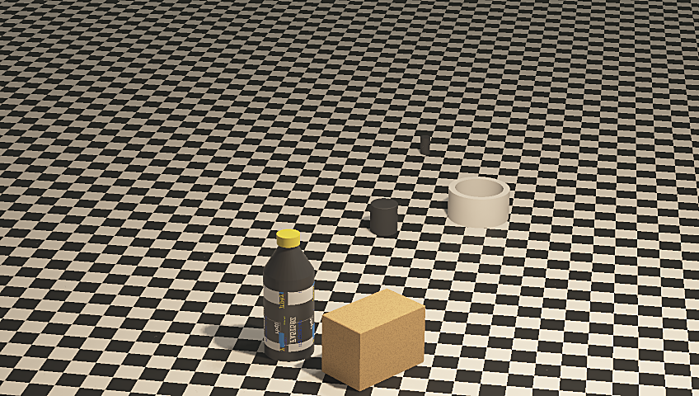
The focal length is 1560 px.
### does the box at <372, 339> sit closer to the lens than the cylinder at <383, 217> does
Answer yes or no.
Yes.

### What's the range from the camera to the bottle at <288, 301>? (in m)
1.99

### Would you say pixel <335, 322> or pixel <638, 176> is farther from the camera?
pixel <638, 176>

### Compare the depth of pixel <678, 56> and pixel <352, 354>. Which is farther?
pixel <678, 56>

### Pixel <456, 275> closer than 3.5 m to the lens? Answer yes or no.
Yes.

